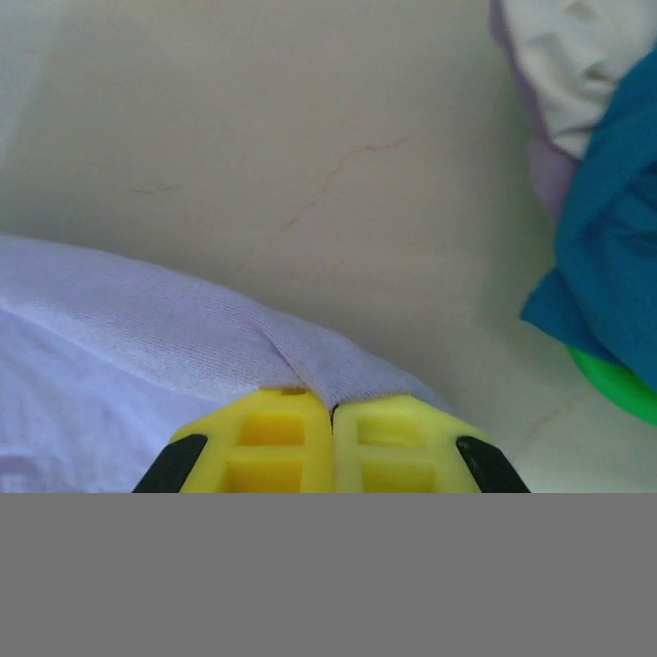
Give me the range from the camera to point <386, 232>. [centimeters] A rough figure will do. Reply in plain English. Its depth is about 35 centimetres.
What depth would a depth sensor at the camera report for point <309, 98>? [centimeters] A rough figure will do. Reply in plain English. The depth is 39 centimetres.
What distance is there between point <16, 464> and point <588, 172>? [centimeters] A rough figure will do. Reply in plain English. Around 43 centimetres, point to point.
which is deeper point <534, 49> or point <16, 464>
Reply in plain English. Point <16, 464>, by depth.
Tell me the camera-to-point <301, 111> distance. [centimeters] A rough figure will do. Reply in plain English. I'd say 39 centimetres.
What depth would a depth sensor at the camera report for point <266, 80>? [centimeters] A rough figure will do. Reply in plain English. It's roughly 40 centimetres from the lens.
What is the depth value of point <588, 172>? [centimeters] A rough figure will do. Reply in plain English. Roughly 20 centimetres.
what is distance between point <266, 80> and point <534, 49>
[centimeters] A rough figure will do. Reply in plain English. Approximately 26 centimetres.
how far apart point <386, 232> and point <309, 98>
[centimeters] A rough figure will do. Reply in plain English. Best guess: 15 centimetres.
